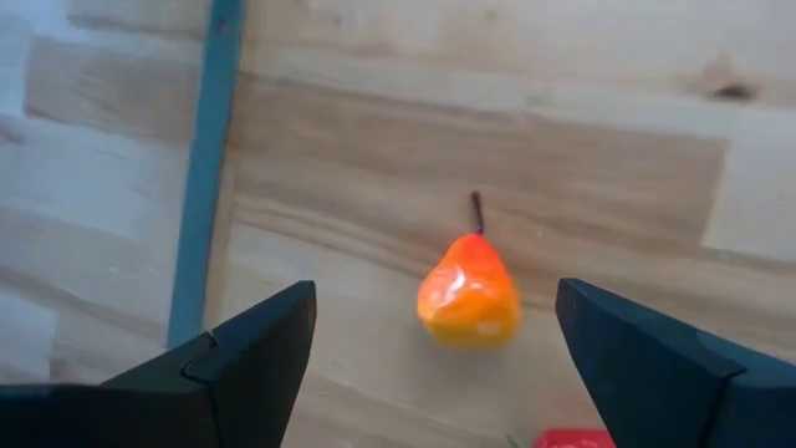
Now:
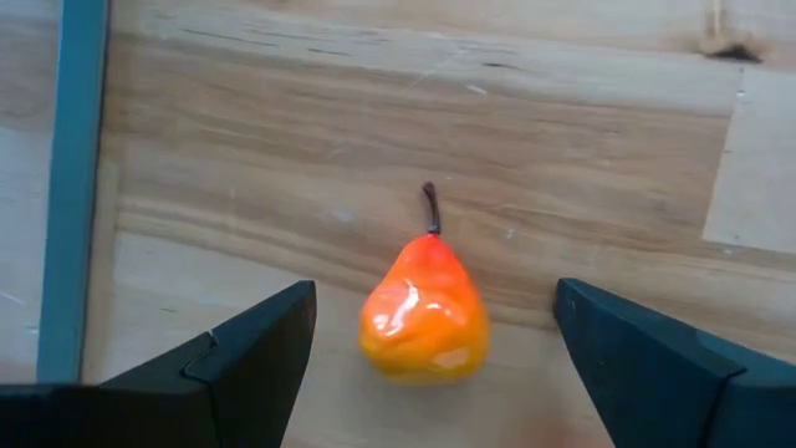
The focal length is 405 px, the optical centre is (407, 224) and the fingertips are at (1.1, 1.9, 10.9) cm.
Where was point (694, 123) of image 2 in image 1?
[697, 150]
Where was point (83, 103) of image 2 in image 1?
[213, 127]
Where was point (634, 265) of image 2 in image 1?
[642, 264]
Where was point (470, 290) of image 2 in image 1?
[506, 275]
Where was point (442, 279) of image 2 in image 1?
[483, 267]
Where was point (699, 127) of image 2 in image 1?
[701, 153]
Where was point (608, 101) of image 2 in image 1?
[627, 131]
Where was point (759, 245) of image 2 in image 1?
[751, 252]
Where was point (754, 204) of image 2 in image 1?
[747, 218]
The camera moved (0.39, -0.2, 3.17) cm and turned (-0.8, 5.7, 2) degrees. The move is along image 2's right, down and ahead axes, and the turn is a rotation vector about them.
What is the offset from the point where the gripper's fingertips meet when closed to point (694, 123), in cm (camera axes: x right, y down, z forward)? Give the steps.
Same point in image 1: (697, 150)
Lens distortion: small
With the camera's turn undone = (697, 150) rotated by (0.8, -5.7, -2) degrees = (638, 140)
Parallax in x = 638 − 694 = -56 px
Pixels from centre = 638 − 407 = 231 px
Depth = (focal length × move right − pixels from centre × move ahead) ÷ parallax = (405 × 0.39 − 231 × 3.17) ÷ (-56) = (157.95 − 732.27) ÷ (-56) = -574.32 ÷ (-56) = 10.3 cm
Right of the camera = (x − centre x) × depth ÷ focal length = (694 − 407) × 10.3 ÷ 405 = 7.3 cm
Down from the camera = (y − centre y) × depth ÷ focal length = (123 − 224) × 10.3 ÷ 405 = -2.6 cm
Offset = (right, down, depth) − fingertips = (7.3, -2.6, 10.3) − (1.1, 1.9, 10.9) = (6.2, -4.5, -0.6) cm
If I closed now, would that point be between the fingertips? no
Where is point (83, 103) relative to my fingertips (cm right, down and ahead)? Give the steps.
Same point in image 1: (213, 127)
Lens distortion: small
With the camera's turn undone = (213, 127) rotated by (0.8, -5.7, -2) degrees = (156, 123)
Parallax in x = 156 − 83 = 73 px
Pixels from centre = 156 − 407 = -251 px
Depth = (focal length × move right − pixels from centre × move ahead) ÷ parallax = (405 × 0.39 − (-251) × 3.17) ÷ 73 = (157.95 − (-795.67)) ÷ 73 = 953.62 ÷ 73 = 13.1 cm
Right of the camera = (x − centre x) × depth ÷ focal length = (83 − 407) × 13.1 ÷ 405 = -10.5 cm
Down from the camera = (y − centre y) × depth ÷ focal length = (103 − 224) × 13.1 ÷ 405 = -3.9 cm
Offset = (right, down, depth) − fingertips = (-10.5, -3.9, 13.1) − (1.1, 1.9, 10.9) = (-11.6, -5.8, 2.2) cm
If I closed now, would that point be between the fingertips? no
